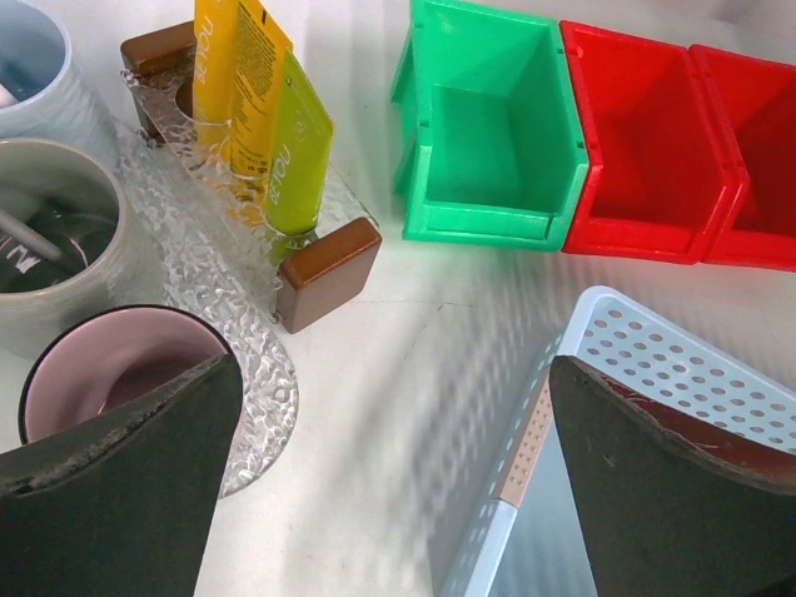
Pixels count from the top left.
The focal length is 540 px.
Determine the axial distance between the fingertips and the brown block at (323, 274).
About 11.7 centimetres

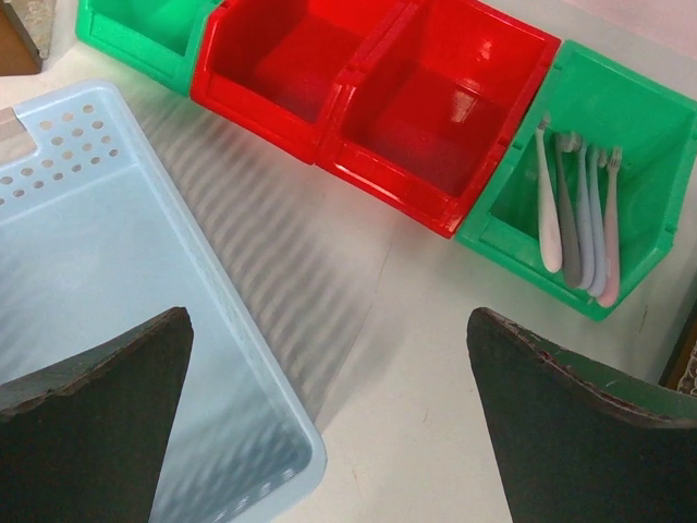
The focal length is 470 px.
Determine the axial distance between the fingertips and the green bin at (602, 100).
About 26.3 centimetres

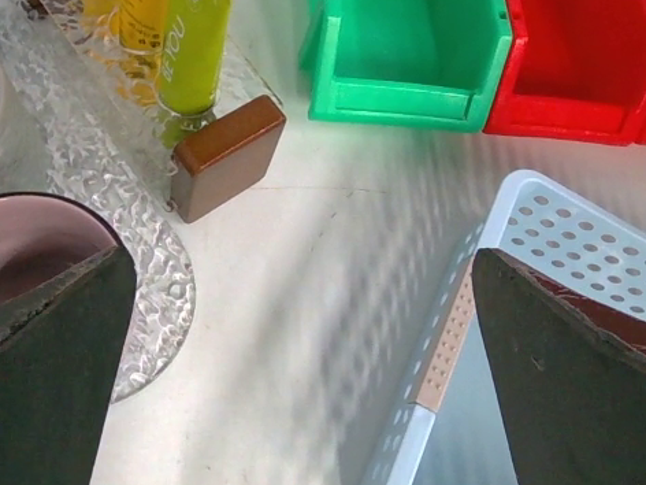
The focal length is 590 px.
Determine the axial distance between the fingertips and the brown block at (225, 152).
About 11.9 centimetres

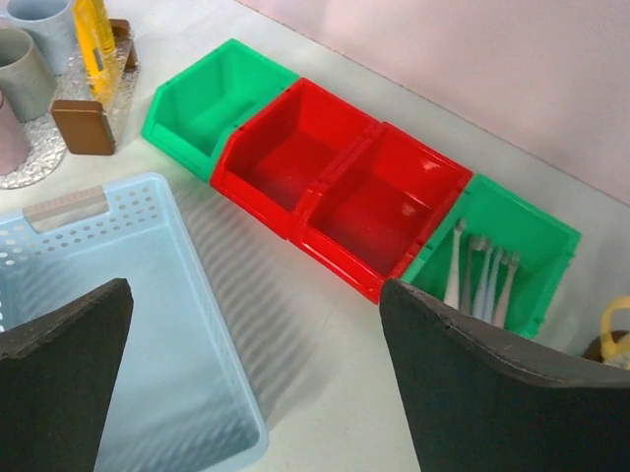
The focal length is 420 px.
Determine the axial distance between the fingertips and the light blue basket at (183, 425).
About 3.2 centimetres

